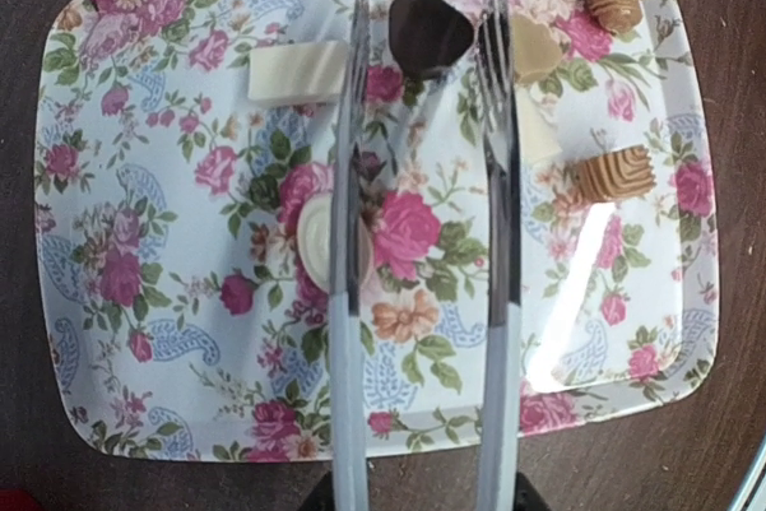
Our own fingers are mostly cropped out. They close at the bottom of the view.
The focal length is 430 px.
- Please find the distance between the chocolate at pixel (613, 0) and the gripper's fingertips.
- 19 centimetres
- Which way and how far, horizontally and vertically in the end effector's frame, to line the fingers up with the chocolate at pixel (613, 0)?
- 8 centimetres to the right, 13 centimetres up
